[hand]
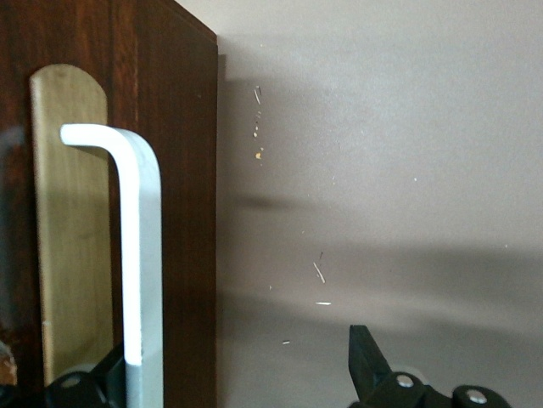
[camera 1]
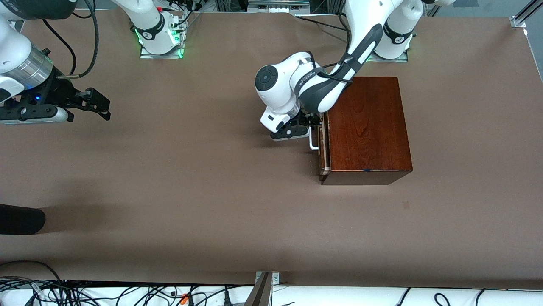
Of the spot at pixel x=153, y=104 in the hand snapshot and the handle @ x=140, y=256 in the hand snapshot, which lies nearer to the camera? handle @ x=140, y=256 in the hand snapshot
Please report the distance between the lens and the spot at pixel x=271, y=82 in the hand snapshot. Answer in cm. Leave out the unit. 24.7
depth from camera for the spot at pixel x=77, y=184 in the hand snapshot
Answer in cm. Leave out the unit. 12.5
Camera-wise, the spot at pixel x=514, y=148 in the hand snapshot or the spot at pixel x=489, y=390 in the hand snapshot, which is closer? spot at pixel x=489, y=390 in the hand snapshot
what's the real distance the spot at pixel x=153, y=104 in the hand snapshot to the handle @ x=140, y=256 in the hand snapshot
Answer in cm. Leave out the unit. 10.0
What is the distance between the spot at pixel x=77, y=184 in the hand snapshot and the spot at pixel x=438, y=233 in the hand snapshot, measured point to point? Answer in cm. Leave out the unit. 20.8
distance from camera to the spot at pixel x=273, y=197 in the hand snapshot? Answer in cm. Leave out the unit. 25.5
